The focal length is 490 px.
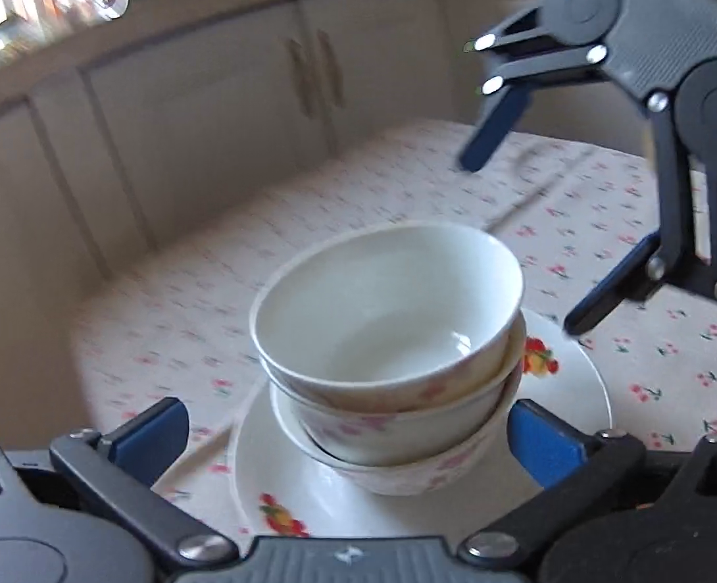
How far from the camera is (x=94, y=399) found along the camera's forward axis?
36.2 centimetres

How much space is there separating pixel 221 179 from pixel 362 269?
0.61m

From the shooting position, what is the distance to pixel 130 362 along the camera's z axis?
0.39m

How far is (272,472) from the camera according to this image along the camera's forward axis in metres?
0.24

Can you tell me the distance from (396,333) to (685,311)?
0.709 feet

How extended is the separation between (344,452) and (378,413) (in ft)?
0.10

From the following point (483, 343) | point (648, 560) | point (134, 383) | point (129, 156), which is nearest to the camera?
point (648, 560)

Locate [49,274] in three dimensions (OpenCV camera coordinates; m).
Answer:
(-0.456, -0.025, 0.622)

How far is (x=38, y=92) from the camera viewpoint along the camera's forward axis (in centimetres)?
52.7

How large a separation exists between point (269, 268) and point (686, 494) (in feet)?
1.39

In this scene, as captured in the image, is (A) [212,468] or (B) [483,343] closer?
(B) [483,343]

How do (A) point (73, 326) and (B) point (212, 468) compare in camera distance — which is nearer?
(B) point (212, 468)

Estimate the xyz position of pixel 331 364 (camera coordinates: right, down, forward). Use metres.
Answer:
(-0.012, 0.033, 0.216)

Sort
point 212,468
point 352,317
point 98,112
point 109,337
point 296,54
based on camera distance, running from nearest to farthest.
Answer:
point 352,317 < point 212,468 < point 109,337 < point 98,112 < point 296,54

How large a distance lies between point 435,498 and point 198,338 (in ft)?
0.83

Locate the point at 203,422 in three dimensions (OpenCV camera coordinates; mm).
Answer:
(-105, 90, 315)

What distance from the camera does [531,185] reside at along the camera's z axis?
474 millimetres

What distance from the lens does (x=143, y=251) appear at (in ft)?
2.35

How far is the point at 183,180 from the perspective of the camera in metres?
0.73

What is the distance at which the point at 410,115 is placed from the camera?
39.09 inches

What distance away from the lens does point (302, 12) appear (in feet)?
2.45

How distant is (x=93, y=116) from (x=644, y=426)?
2.378ft

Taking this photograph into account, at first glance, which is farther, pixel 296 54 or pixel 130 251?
pixel 296 54
